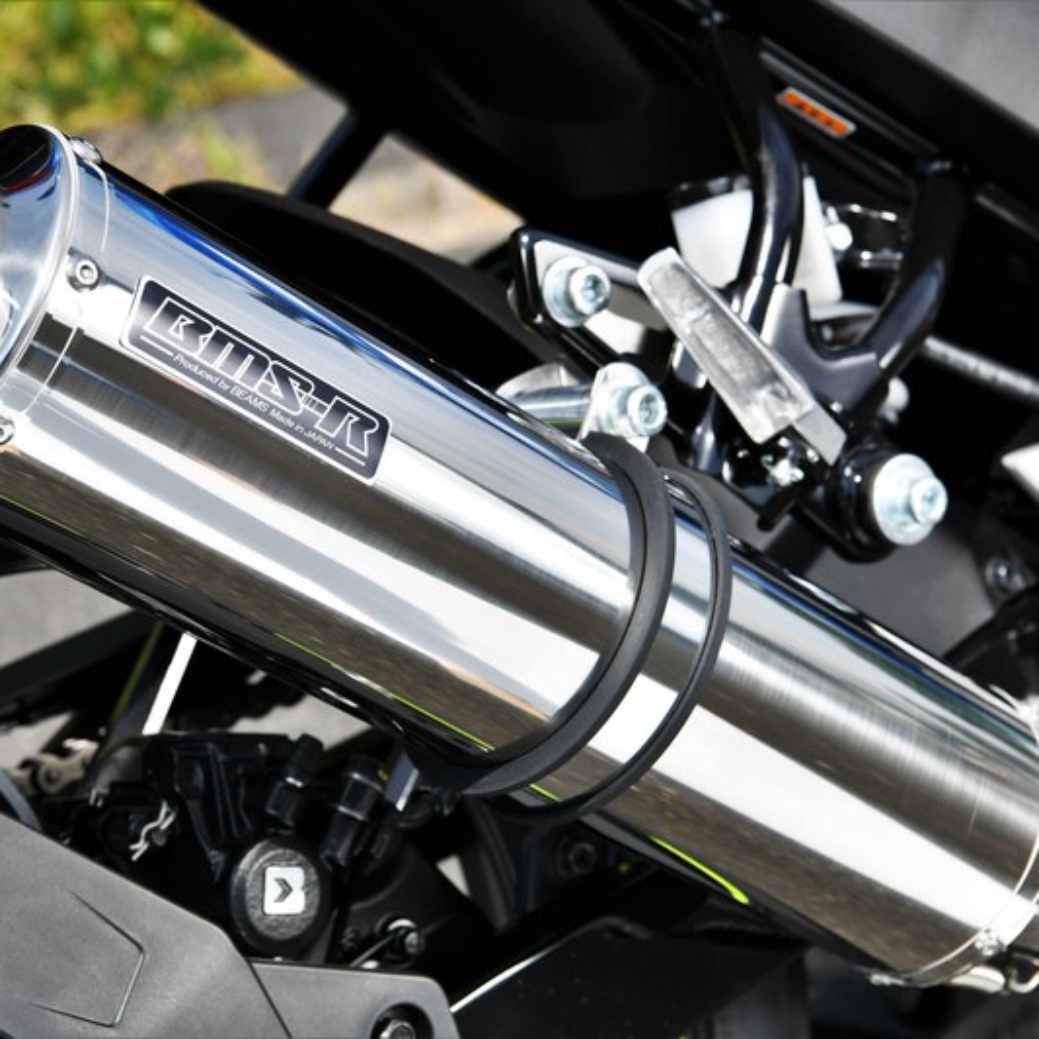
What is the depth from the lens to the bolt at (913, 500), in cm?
88.0
